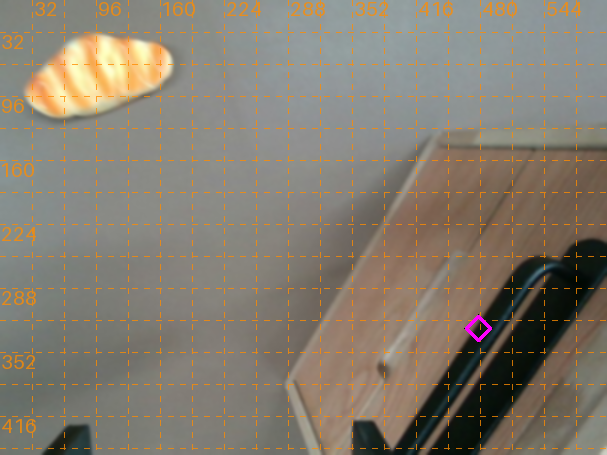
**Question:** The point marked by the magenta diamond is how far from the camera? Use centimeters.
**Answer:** About 25.3cm

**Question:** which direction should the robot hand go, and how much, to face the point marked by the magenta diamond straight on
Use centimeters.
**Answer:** 14.3cm to the right; 0.2cm up

